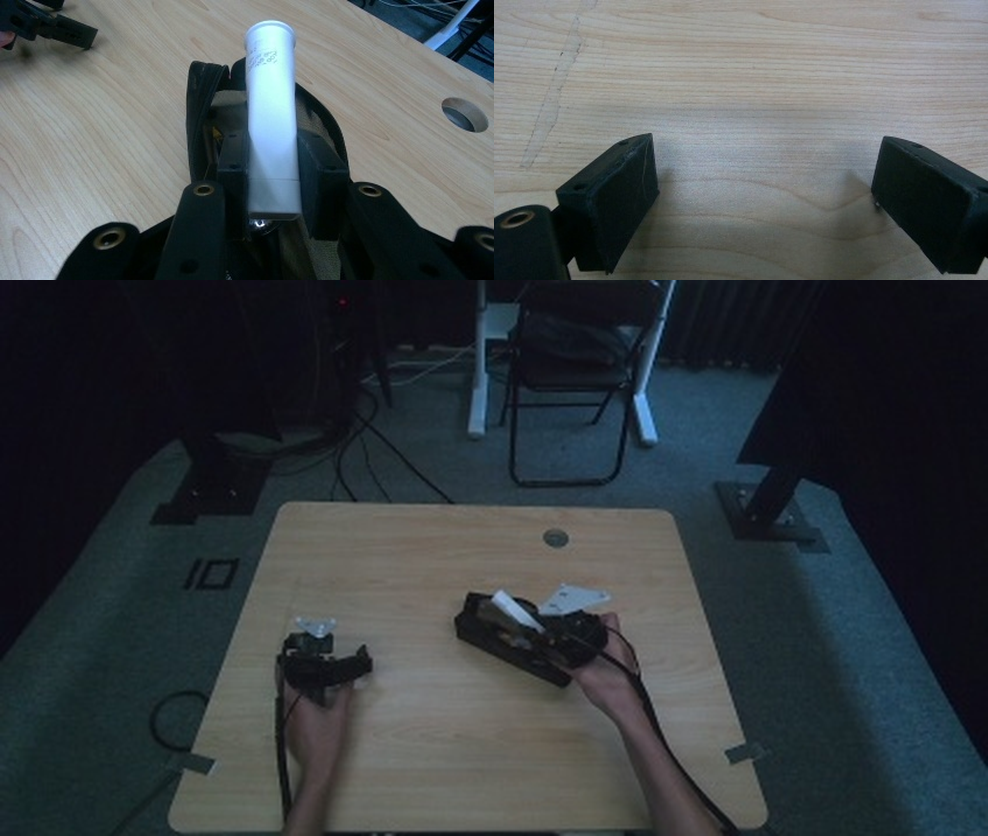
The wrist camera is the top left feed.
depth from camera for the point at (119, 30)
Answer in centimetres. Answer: About 30.0 centimetres from the camera.
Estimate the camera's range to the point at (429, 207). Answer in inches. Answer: It's 8.5 inches away.
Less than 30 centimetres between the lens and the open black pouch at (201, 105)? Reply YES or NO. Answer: YES.
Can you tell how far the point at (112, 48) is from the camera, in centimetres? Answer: Close to 28.2 centimetres.
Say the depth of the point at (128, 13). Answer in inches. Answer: Approximately 12.6 inches.
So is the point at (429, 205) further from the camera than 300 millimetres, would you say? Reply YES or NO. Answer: NO.
